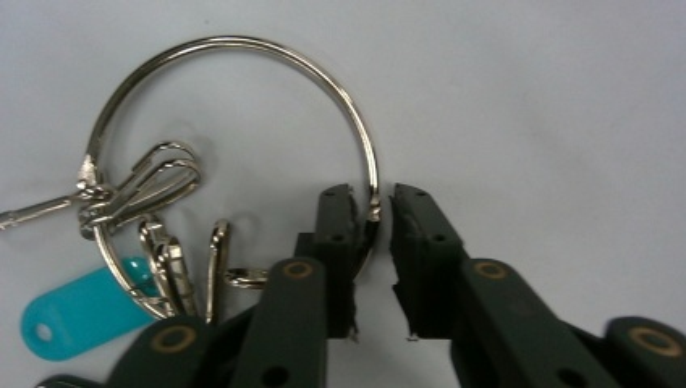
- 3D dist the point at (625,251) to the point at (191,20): 16 cm
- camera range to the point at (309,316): 6 cm
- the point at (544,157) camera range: 11 cm
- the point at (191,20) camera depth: 10 cm
